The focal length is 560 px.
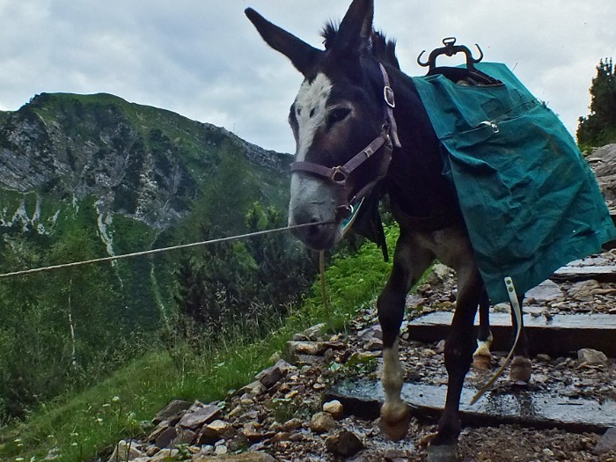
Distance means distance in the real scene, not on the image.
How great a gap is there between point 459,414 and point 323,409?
1.09m

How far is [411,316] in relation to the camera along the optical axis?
21.7 feet

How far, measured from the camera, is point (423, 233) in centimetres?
399

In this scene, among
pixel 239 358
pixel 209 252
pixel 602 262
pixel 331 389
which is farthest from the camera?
pixel 209 252

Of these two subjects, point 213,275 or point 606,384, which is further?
point 213,275

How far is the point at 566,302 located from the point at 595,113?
2191 cm

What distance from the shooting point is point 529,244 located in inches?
148

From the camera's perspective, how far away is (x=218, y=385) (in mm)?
5709

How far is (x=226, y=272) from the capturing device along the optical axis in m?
30.3

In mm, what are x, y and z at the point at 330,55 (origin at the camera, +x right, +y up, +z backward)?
(132, 1121, -3516)

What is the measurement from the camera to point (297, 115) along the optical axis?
11.4 ft

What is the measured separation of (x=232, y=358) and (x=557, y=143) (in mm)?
4429

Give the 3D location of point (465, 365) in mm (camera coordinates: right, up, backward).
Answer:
(973, -841, -3719)

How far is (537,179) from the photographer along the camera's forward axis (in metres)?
3.97

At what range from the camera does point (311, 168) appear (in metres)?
3.21

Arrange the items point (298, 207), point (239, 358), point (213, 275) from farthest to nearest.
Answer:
point (213, 275), point (239, 358), point (298, 207)

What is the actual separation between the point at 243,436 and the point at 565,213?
2.83 meters

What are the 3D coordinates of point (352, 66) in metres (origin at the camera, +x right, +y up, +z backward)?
(0.27, 1.05, -3.54)

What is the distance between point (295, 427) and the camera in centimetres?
434

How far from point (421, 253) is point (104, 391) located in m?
11.7

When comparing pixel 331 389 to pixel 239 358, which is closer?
pixel 331 389

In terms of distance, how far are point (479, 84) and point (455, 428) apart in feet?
8.37

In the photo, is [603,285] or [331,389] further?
[603,285]
